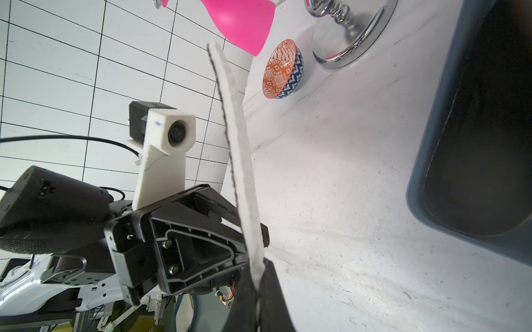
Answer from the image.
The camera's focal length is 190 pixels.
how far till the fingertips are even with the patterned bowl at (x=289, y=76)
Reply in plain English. Depth-wise, along the approach, the patterned bowl at (x=289, y=76) lies in front of the fingers by 0.346 metres.
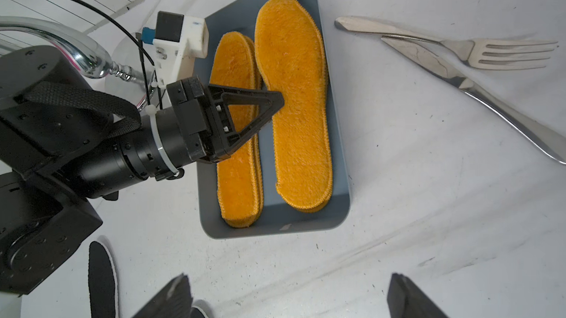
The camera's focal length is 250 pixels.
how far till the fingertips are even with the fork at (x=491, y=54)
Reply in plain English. Depth-wise, along the approach, the fork at (x=491, y=54) lies in front of the fingers by 0.174 metres.
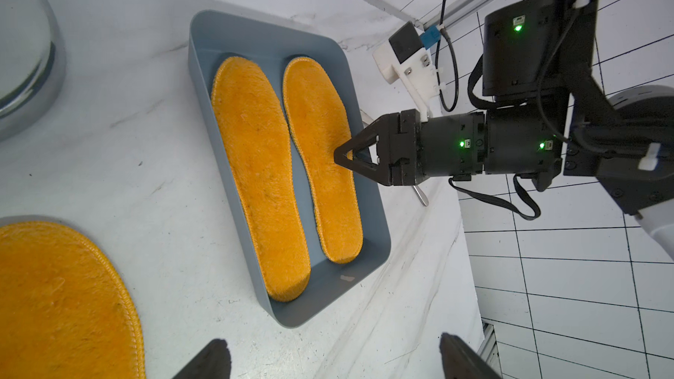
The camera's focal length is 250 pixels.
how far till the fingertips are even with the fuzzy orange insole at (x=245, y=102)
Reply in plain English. Depth-wise, along the approach, the fuzzy orange insole at (x=245, y=102) lies in front of the fingers by 0.198 metres.
